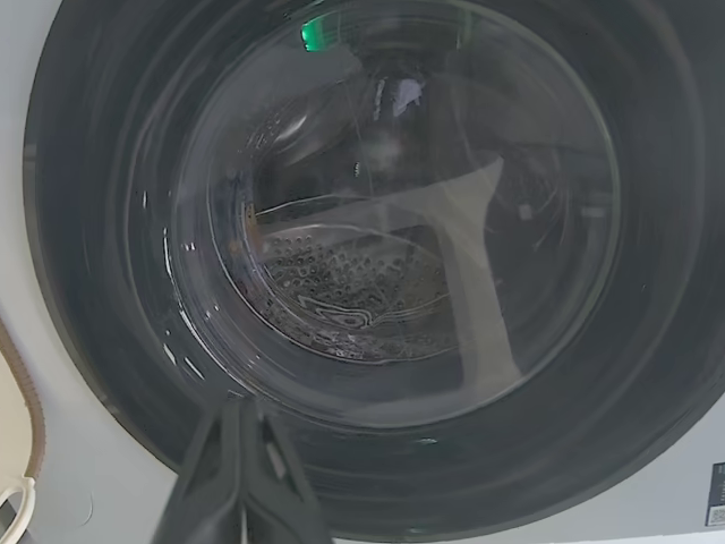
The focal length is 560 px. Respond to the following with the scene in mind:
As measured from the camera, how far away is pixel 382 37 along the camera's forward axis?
35.1 cm

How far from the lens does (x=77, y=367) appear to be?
38.4cm

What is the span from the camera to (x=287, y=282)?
0.423 m

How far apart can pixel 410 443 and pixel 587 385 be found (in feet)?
0.396

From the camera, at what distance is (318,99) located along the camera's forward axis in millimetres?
370

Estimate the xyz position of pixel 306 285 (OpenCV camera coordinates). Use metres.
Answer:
(-0.042, 0.011, 0.425)

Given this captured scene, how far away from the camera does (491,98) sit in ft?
1.205

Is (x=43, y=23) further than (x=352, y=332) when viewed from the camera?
No

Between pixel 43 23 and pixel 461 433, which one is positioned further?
pixel 461 433

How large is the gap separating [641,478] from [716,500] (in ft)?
0.171

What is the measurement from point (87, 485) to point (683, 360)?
47.1 centimetres

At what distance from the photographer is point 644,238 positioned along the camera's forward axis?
1.222 feet

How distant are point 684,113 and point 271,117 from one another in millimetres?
229

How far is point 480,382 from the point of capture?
41.7 cm

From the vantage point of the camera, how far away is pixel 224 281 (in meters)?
0.416

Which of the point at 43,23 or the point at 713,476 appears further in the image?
the point at 713,476

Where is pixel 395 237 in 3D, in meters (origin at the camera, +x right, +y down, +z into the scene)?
(0.022, -0.023, 0.410)

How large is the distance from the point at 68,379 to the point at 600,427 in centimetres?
39.3

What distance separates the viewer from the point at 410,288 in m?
0.420

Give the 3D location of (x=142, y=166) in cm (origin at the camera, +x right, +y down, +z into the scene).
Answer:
(-14.1, -7.0, 34.7)

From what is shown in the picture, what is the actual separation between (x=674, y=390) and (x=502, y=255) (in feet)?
0.411
